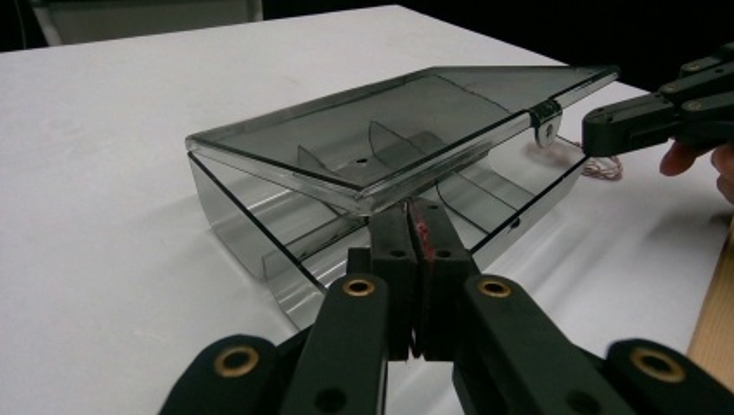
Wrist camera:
Can you tell me which is farther away, the small metal latch at pixel (544, 118) or the point at (118, 178)?
The point at (118, 178)
Can you tell me which is farther away, the point at (473, 305) or the point at (296, 329)?
The point at (296, 329)
Can you tell me which is farther away, the point at (556, 236) or the point at (104, 350)?
The point at (556, 236)
Can you tell me which is farther away, the point at (201, 26) or the point at (437, 286)?
The point at (201, 26)
